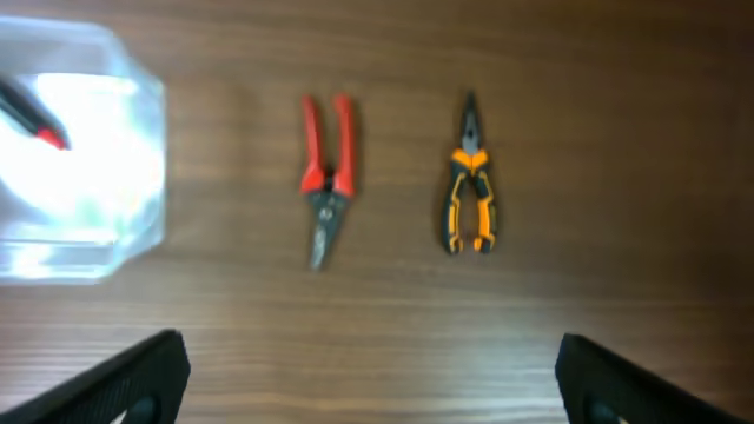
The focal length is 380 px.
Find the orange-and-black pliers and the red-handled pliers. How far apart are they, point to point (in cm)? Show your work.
Orange-and-black pliers: at (469, 159), depth ≈ 37.7 cm
Red-handled pliers: at (325, 186), depth ≈ 37.4 cm
Difference in the image plane ≈ 14.4 cm
Depth difference = 37.7 - 37.4 = 0.3 cm
Total distance = sqrt(difference in the image plane^2 + depth difference^2) = sqrt(14.4^2 + 0.3^2) = 14.4 cm
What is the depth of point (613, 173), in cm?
40.8
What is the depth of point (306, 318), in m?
0.388
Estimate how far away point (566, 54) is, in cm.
39.7
